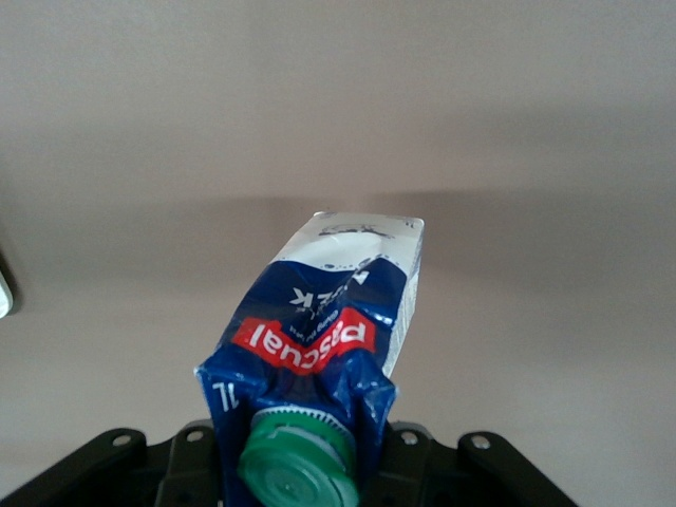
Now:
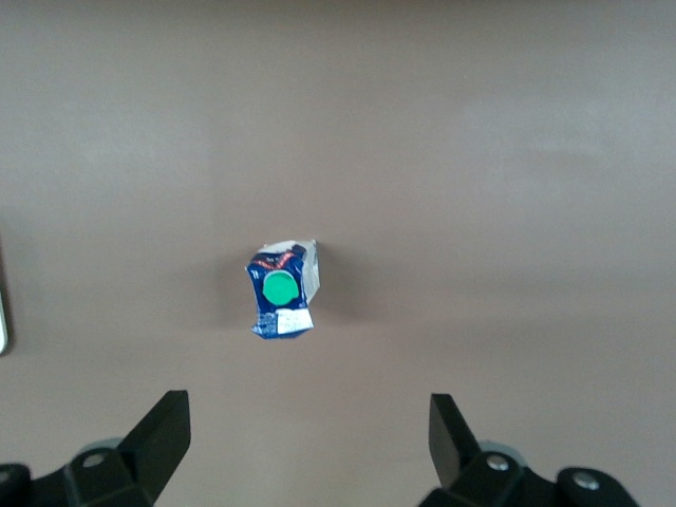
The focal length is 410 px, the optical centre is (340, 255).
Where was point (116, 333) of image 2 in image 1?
[144, 290]
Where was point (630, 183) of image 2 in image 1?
out of view
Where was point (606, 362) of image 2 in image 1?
out of view
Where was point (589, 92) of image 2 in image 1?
out of view
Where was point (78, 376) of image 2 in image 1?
[108, 338]
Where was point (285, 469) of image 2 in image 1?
hidden
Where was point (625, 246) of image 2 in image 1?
out of view
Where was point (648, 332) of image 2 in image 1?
out of view
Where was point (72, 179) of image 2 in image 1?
[34, 69]
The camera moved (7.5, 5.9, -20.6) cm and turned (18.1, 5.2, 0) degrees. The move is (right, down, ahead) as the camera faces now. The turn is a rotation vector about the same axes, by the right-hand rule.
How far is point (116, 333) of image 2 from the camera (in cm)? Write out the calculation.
Match in image 1: (144, 290)
Lens distortion: small
Without the rotation = (144, 290) rotated by (-18.1, -5.2, 0) degrees = (76, 435)
Disparity in y = 435 − 333 = 102 px
Pixels from centre = 435 − 255 = 180 px
Depth = (focal length × move down − pixels from centre × move ahead) ÷ disparity = (410 × 5.9 − 180 × (-20.6)) ÷ 102 = (2419 − (-3708)) ÷ 102 = 6127 ÷ 102 = 60.1 cm
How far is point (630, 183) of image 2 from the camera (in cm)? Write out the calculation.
Match in image 1: out of view, so can't triangulate
Depth ≈ 59.0 cm
